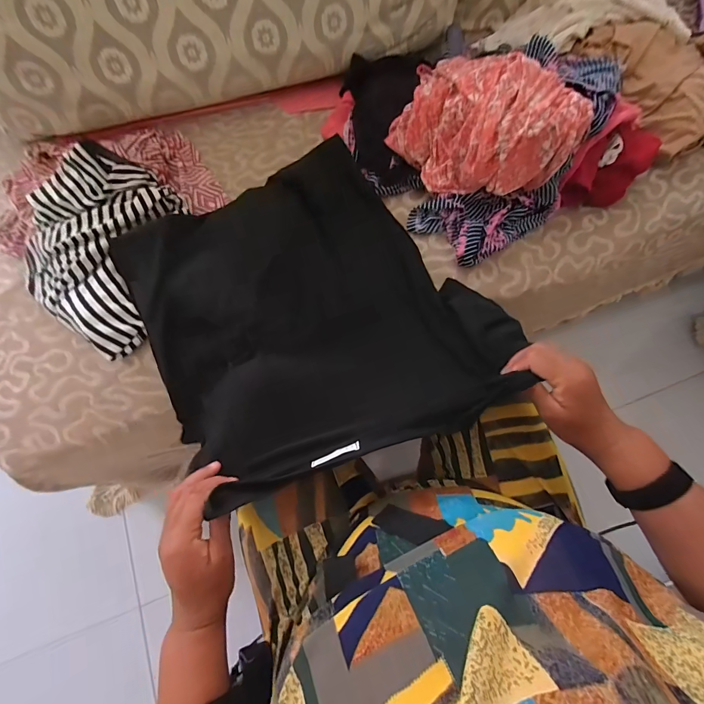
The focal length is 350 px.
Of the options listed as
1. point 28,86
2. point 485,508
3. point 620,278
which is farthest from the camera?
point 620,278

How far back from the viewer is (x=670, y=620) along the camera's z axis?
0.741 ft

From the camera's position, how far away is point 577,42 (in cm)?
57.3

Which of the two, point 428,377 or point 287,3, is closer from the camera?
point 428,377

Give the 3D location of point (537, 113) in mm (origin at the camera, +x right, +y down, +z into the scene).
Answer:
(251, -323, 474)

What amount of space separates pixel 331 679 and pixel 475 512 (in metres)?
0.199

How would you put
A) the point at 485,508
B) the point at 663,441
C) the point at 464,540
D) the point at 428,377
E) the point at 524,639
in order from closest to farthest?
the point at 524,639, the point at 464,540, the point at 485,508, the point at 428,377, the point at 663,441

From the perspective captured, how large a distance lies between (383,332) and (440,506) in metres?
0.224

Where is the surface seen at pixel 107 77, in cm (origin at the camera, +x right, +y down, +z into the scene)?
(-38.0, -42.6, 54.2)

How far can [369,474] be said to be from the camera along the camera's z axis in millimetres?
524

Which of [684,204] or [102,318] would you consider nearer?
[102,318]

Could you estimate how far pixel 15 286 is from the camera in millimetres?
542

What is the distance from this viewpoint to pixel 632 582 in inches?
10.16

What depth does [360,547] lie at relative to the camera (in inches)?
14.54

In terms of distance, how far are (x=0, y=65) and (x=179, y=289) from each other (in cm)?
41.9

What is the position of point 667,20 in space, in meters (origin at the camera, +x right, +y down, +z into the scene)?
(0.506, -0.532, 0.561)

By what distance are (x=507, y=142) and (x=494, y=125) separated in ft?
0.093

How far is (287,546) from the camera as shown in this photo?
406 mm

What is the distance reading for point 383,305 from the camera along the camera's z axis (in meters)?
0.478

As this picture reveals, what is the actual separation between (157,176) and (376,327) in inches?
17.07

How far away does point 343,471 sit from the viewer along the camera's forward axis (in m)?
0.479

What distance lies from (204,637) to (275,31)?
0.806 meters

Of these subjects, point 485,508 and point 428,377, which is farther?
point 428,377
